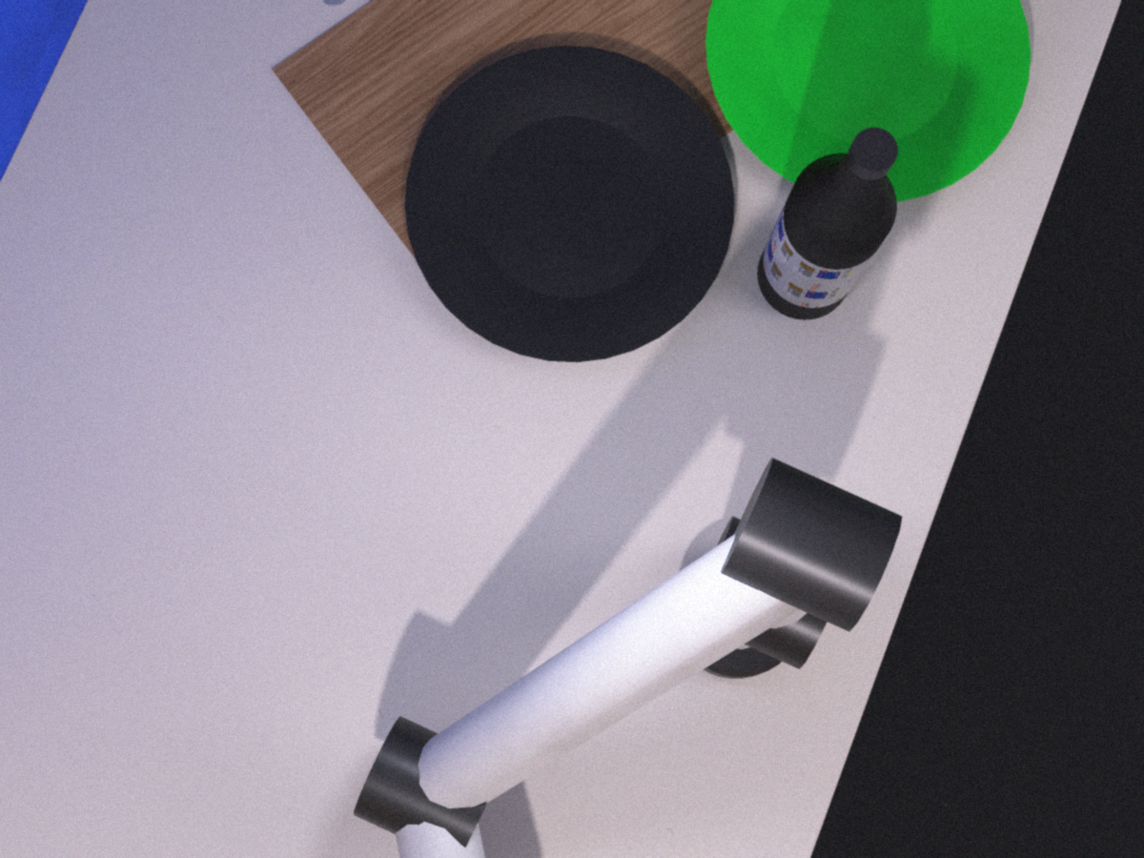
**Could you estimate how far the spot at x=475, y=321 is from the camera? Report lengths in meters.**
around 1.4 metres

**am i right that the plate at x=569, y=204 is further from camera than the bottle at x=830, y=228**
yes

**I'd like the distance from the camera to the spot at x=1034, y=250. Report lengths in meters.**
around 2.4 metres

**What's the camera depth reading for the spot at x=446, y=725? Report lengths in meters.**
around 1.4 metres

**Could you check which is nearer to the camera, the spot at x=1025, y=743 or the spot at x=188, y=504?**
the spot at x=188, y=504

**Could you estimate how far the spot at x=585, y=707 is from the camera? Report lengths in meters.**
around 1.2 metres

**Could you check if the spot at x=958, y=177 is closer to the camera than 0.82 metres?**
no

